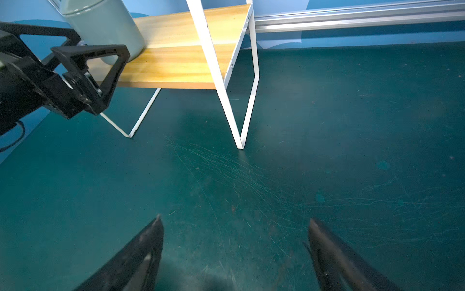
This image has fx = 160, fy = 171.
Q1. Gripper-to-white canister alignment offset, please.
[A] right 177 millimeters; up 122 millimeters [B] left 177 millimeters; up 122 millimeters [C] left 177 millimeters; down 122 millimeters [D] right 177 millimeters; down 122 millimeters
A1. B

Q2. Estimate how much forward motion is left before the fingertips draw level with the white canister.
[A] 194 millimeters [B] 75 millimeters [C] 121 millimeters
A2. A

